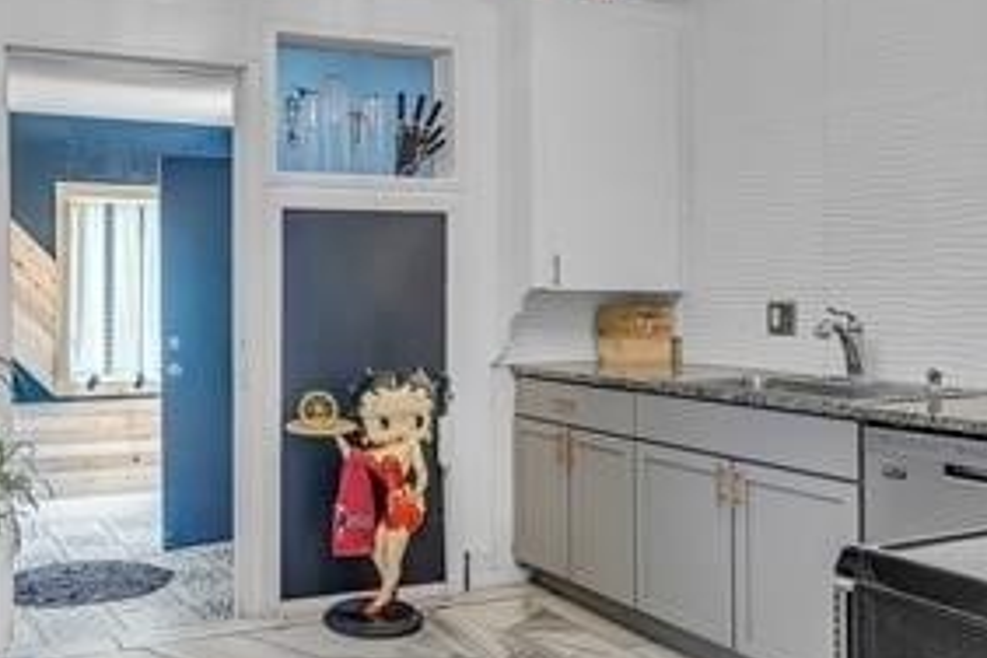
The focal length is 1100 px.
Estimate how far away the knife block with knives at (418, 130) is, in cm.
447.3
